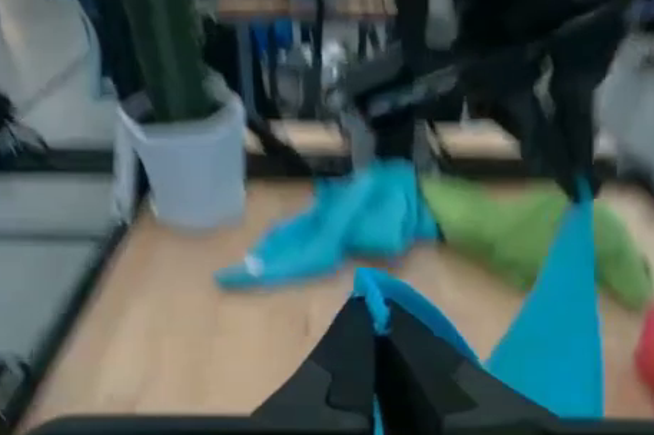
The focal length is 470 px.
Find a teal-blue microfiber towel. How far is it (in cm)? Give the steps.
Location: (365, 221)
Edges: (245, 256), (423, 197)
Size in pixels = √((423 − 245)² + (256 − 197)²) = 188 px
True size ≈ 24.6 cm
Depth = focal length × true size ÷ size in pixels = 470 × 24.6 ÷ 188 = 61.5 cm
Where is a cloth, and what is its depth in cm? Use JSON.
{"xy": [498, 229], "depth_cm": 53.1}
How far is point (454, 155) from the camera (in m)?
0.743
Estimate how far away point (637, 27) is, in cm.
23.7
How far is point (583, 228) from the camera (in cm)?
21.7
